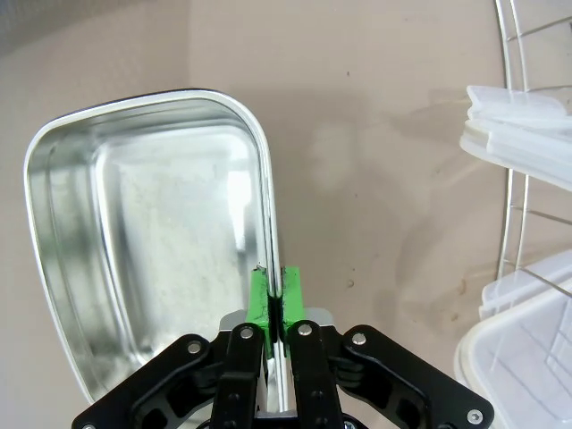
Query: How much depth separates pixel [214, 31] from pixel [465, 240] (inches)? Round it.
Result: 1 inch
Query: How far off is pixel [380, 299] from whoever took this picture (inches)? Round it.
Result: 8 inches
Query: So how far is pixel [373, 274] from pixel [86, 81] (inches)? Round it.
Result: 9 inches
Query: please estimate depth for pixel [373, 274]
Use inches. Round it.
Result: 8 inches
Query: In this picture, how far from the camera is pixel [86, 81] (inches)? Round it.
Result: 7 inches
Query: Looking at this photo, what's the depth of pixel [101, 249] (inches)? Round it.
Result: 7 inches
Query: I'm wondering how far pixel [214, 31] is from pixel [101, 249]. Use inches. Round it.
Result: 6 inches
